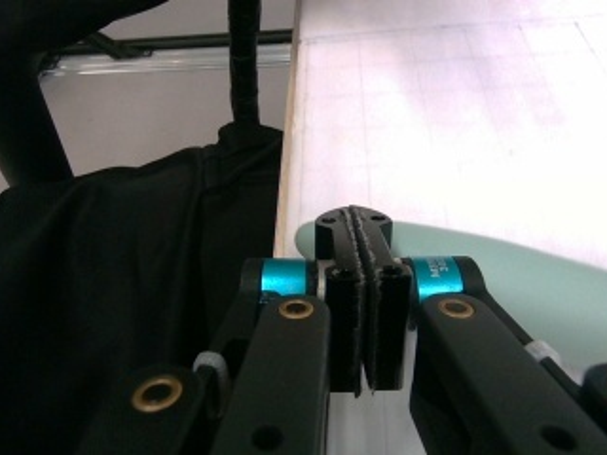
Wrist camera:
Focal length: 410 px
### closest to cam between the spot at (570, 236) and the pale green handle @ (560, 285)?
Pretty sure it's the pale green handle @ (560, 285).

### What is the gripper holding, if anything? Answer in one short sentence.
The gripper's jaws are closed with nothing visible between them.

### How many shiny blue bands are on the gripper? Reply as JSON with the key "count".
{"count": 2}

### I'd like to know which is nearer the camera: the spot at (283, 54) or the spot at (29, 61).
That's the spot at (29, 61).

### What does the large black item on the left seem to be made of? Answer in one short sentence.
It seems to be made of fabric.

